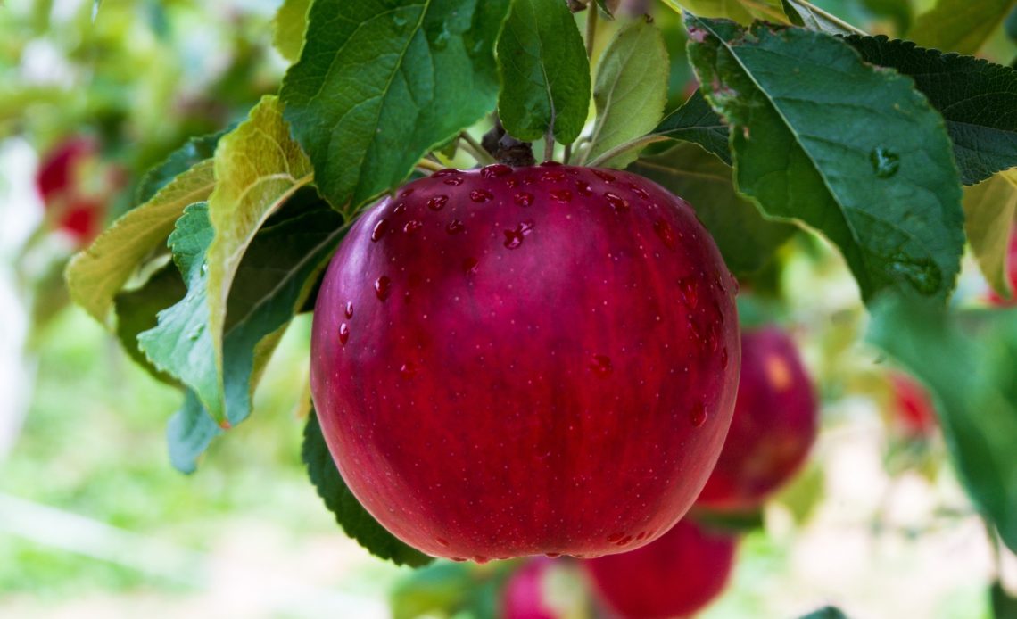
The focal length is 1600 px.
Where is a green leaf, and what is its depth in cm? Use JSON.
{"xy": [244, 212], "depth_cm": 29.4}
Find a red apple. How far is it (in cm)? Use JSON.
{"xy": [525, 359], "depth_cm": 29.8}
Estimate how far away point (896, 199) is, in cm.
28.0
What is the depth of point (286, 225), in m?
0.352
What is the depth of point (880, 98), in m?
0.286
